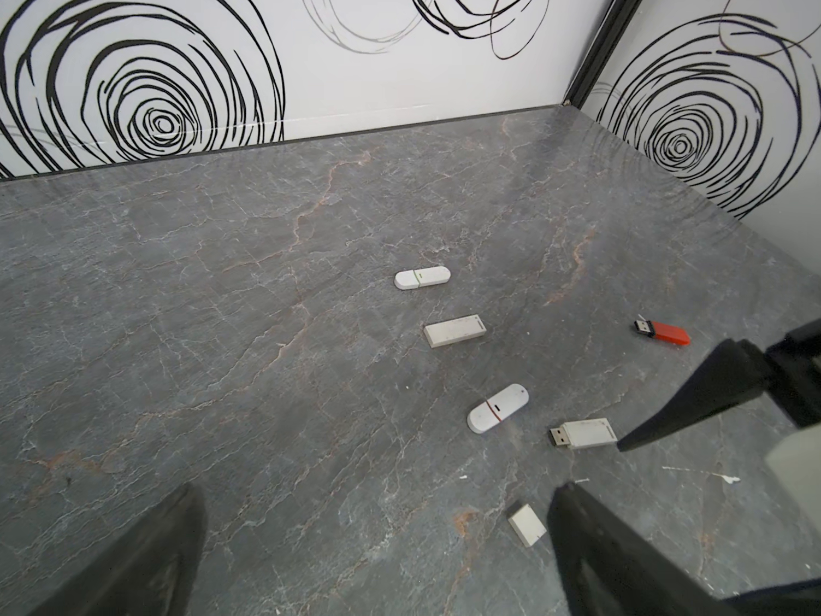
**Question:** How far must the end effector move forward until its tips are level with the open white drive at (588,433)? [inches]
**Answer:** The along-axis distance from the fingertips to the open white drive at (588,433) works out to 5.9in.

**Question:** Along the gripper's pointing direction, how far is the fingertip plane from the red drive at (666,332)? [inches]
**Answer:** The forward offset of the red drive at (666,332) from the gripper's fingertips along the gripper's pointing direction is 10.0in.

**Question:** How far laterally do the gripper fingers have to travel to be aligned with the open white drive at (588,433)? [inches]
**Answer:** The lateral offset of the open white drive at (588,433) from the gripper fingertips is 6.7in right.

**Question:** How far to the side of the end effector does the red drive at (666,332) lie? [inches]
**Answer:** The side offset from the fingertips to the red drive at (666,332) works out to 11.7in right.

